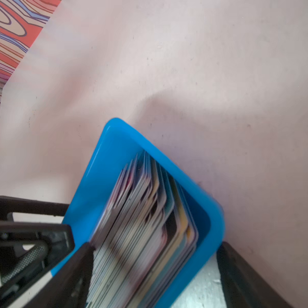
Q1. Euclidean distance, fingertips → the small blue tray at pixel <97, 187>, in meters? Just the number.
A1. 0.072

